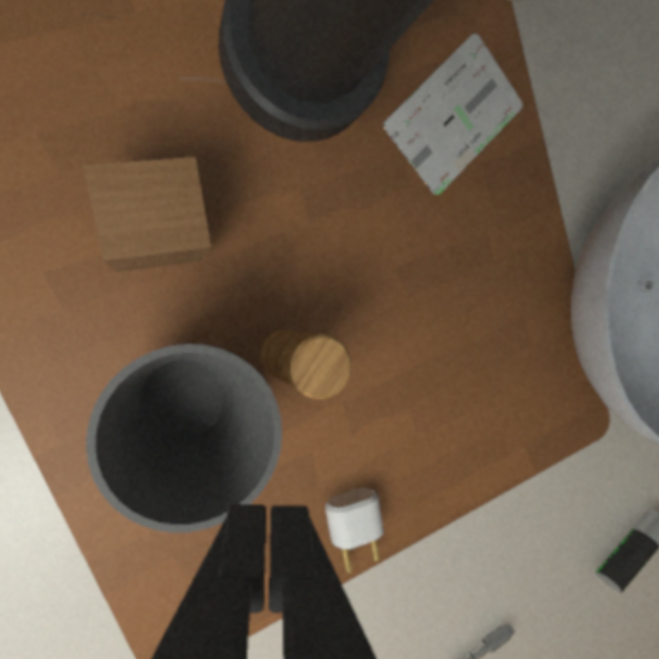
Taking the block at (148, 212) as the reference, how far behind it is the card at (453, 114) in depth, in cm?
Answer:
11.0
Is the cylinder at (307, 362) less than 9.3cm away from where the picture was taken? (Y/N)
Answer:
N
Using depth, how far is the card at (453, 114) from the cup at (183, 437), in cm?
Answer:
25.0
